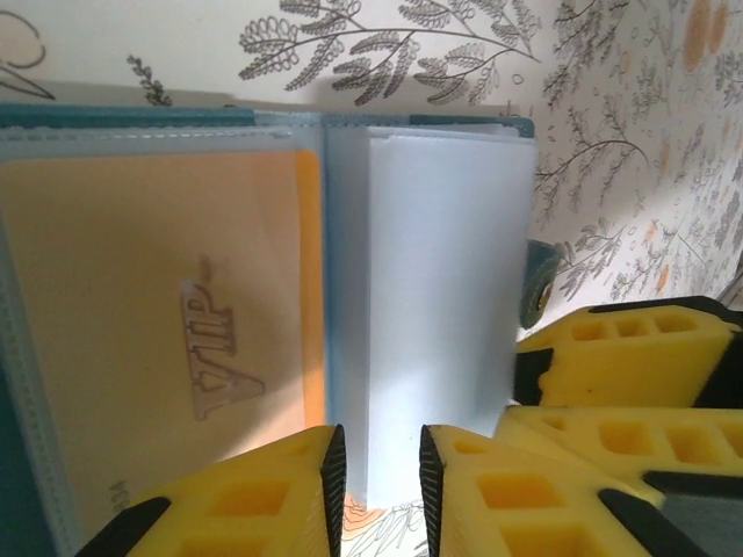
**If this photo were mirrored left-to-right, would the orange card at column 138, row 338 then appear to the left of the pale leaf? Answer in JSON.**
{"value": "no"}

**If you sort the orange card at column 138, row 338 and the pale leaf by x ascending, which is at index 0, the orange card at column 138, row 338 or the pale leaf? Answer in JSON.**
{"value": "the orange card"}

